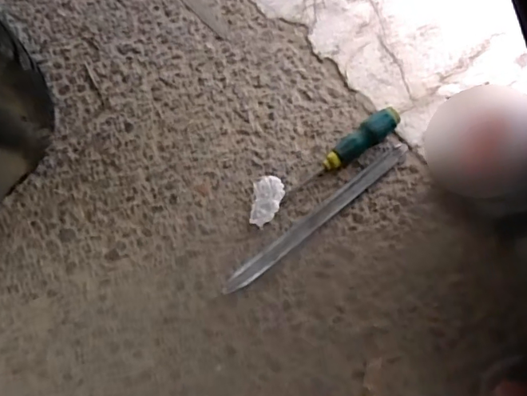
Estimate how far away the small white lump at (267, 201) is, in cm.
57.1
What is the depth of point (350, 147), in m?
0.553
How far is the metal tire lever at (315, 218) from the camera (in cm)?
56.6
